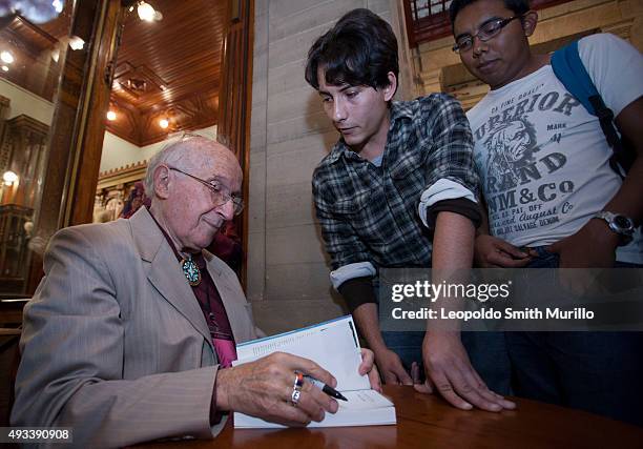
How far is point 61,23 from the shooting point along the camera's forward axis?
3.07 meters

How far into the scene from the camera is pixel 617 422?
68 centimetres

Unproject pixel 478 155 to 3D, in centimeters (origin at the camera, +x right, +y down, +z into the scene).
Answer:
(61, -27, 131)

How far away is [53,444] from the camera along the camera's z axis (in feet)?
2.16

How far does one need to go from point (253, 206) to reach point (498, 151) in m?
1.61

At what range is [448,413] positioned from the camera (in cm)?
75

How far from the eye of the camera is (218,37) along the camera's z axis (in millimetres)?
5176

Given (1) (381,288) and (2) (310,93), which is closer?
(1) (381,288)

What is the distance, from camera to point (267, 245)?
2275mm

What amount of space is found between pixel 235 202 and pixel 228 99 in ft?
4.70

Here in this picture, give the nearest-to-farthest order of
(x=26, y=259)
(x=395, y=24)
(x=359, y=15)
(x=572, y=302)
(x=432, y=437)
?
(x=432, y=437)
(x=572, y=302)
(x=359, y=15)
(x=395, y=24)
(x=26, y=259)

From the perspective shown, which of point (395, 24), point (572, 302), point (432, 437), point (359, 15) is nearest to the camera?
point (432, 437)

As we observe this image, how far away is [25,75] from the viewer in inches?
123

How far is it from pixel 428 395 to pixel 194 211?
3.27ft

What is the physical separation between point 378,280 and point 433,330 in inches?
20.3

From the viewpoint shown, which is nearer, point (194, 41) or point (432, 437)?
point (432, 437)

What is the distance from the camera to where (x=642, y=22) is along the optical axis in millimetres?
3877

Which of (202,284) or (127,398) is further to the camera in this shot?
(202,284)

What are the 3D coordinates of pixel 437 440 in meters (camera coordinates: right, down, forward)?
(0.20, 0.38, 0.60)

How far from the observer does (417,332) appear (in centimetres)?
127

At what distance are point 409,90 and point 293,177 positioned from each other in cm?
90

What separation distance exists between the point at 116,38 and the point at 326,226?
3.11m

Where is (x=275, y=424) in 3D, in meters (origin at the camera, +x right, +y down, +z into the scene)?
(-0.09, 0.40, 0.67)
